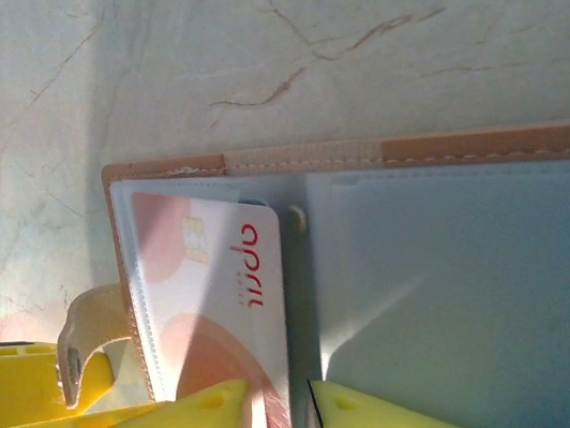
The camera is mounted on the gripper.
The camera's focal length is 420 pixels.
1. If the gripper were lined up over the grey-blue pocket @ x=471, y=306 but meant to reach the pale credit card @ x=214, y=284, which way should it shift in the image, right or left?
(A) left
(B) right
(A)
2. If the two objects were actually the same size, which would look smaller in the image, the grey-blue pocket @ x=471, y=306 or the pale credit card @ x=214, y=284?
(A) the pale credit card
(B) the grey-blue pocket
(A)
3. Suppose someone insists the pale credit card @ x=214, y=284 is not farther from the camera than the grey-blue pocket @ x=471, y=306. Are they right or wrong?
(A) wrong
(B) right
(A)
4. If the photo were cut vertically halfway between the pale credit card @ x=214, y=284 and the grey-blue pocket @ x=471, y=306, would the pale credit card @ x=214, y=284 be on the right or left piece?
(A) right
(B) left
(B)
